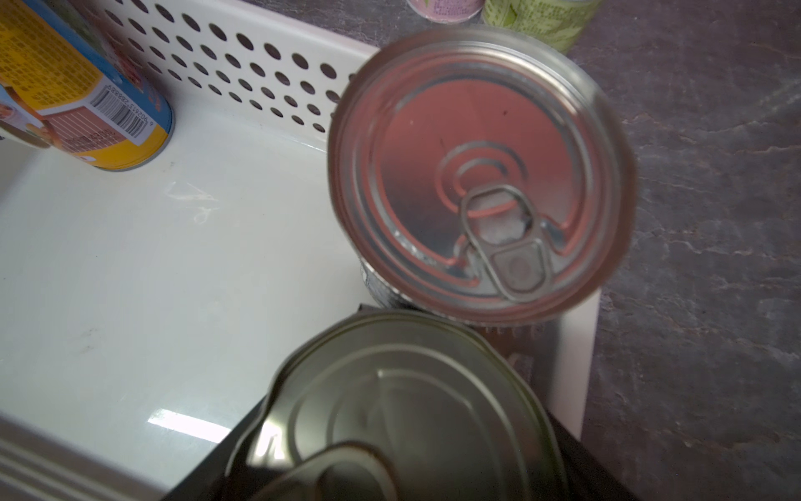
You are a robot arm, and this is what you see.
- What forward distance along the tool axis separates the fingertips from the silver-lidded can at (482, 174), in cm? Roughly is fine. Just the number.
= 2
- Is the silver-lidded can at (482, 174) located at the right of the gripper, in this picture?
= yes
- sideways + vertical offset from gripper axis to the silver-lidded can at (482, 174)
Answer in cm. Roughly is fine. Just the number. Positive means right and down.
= [2, -7]
